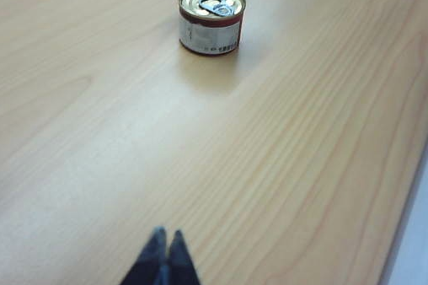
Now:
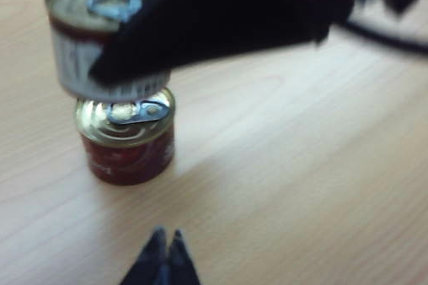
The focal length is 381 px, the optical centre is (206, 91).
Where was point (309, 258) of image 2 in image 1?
[112, 248]
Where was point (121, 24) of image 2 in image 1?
moved
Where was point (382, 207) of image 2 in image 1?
[185, 178]
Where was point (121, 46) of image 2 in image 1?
moved
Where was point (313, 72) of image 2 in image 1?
[126, 64]
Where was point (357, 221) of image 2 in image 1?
[161, 198]
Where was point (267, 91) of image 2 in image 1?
[77, 93]
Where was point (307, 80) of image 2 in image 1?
[119, 73]
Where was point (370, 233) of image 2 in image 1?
[172, 205]
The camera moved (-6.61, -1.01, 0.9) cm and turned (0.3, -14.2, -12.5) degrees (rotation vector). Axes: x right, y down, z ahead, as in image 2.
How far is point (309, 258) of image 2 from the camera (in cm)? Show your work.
Match in image 1: (112, 248)
Lens distortion: small
Corrected for the turn = (112, 248) rotated by (-0.3, 14.2, 12.5) degrees = (177, 231)
Parallax in x = 177 - 309 = -132 px
Pixels from centre = 177 - 206 = -29 px
Depth = (focal length * move right - pixels from centre * move ahead) / parallax = (381 * (-6.61) - (-29) * 0.9) / (-132) = (-2518.41 - (-26.1)) / (-132) = -2492.31 / (-132) = 18.9 cm
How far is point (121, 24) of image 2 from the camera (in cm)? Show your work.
Match in image 1: it moved, so can't triangulate
Depth by eye: about 15.0 cm
